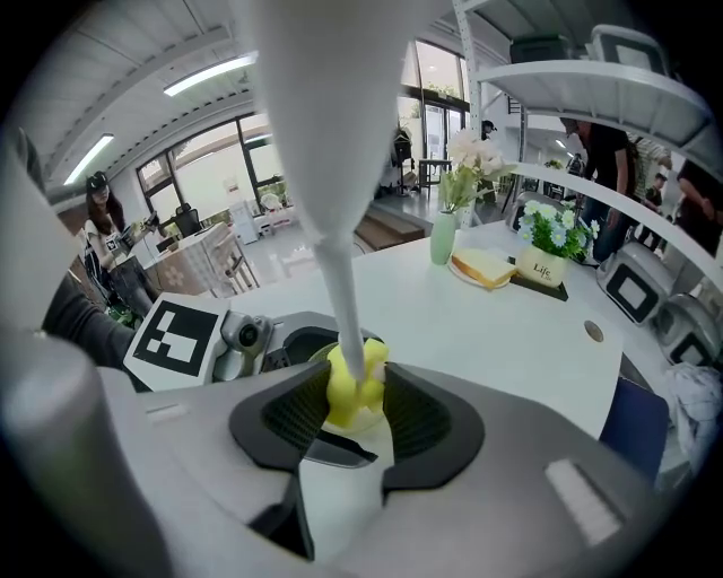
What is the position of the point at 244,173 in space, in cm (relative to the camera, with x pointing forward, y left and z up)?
(257.2, 223.6, 209.8)

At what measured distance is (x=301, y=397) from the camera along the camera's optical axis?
2.91 inches

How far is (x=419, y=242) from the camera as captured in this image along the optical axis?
1.668 feet

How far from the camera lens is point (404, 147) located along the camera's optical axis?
9.247 feet

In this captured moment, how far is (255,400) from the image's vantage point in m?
0.06

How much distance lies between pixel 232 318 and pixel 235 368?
1.53 inches

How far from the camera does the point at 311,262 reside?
6.945 feet

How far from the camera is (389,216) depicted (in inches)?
97.99

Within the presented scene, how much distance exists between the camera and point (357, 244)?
2.35 metres

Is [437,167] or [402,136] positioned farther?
[437,167]

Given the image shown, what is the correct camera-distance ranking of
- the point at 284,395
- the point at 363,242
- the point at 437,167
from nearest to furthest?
the point at 284,395, the point at 363,242, the point at 437,167

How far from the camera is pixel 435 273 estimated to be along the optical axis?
1.233ft

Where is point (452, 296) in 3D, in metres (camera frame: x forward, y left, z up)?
(0.312, -0.181, -0.028)

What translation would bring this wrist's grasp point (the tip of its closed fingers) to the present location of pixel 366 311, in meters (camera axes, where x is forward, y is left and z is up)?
(0.205, -0.018, -0.001)

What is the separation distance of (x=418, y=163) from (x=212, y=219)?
436.0 centimetres

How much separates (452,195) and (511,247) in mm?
537

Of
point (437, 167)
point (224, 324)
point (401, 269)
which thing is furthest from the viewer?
point (437, 167)

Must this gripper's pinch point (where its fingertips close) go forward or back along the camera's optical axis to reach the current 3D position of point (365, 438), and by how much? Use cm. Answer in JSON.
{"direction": "forward", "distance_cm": 4.5}

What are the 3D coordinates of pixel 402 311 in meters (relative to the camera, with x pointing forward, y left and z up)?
(0.302, -0.076, -0.053)

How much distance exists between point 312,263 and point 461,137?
6.678ft

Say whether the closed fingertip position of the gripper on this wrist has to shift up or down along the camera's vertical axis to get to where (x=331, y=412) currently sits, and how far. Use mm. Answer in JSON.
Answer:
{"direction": "down", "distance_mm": 36}

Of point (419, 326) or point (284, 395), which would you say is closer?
point (284, 395)

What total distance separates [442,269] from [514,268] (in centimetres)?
16.9

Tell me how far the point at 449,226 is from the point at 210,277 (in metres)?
1.58

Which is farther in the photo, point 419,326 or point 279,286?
point 279,286

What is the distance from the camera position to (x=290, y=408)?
66mm

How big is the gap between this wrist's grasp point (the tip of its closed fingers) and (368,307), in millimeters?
213
